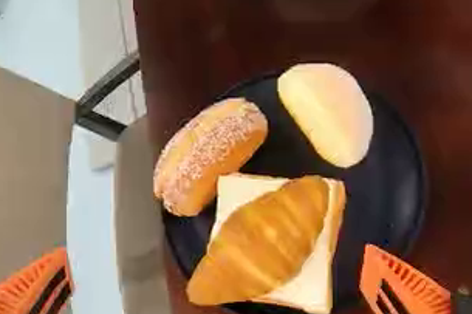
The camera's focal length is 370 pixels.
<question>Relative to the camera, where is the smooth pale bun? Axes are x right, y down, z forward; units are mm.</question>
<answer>95, -57, 317</answer>
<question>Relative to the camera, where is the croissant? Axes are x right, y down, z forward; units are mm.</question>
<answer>34, 48, 273</answer>
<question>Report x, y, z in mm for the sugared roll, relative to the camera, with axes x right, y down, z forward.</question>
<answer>-3, -26, 348</answer>
